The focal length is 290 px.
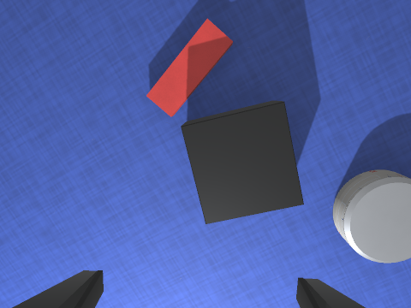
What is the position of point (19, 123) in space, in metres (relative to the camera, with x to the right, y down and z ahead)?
(-0.196, -0.033, 0.304)

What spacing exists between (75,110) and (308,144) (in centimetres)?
24.0

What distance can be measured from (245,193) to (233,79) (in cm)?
11.2

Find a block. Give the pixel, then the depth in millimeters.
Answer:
(190, 67), 271 millimeters

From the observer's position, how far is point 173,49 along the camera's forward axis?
28.4 cm

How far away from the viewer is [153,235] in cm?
32.3

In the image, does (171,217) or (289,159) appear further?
(171,217)

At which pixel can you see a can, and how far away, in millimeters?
(386, 215), 272 millimeters

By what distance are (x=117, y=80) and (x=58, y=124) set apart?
7.9 centimetres

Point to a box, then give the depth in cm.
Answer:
(243, 161), 25.0 cm

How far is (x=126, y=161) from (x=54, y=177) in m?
0.083

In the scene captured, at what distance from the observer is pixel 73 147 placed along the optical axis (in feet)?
1.007

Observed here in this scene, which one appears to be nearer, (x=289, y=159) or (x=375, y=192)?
(x=289, y=159)

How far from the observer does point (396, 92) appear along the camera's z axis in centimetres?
28.5

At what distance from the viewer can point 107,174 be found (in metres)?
0.311

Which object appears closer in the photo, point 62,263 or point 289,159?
point 289,159

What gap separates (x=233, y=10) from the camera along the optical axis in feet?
0.905

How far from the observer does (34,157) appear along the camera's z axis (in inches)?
12.24

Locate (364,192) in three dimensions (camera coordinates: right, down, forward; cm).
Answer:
(14.3, 3.4, 27.0)

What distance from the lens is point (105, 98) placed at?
0.296 meters
